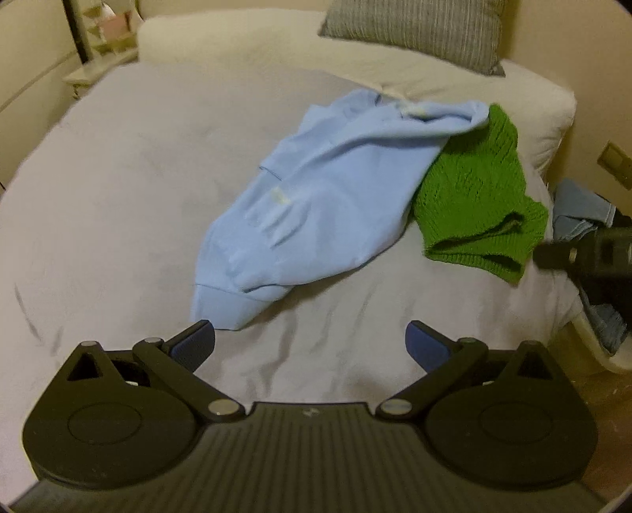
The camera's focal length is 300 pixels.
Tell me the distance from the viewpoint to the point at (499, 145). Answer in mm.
331 millimetres.

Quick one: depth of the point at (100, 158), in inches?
18.5 inches.

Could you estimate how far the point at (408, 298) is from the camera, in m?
0.339 metres.

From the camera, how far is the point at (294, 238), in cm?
35.1 centimetres.

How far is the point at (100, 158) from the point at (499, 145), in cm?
70.9 centimetres.

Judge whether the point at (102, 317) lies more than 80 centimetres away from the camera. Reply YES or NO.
NO.

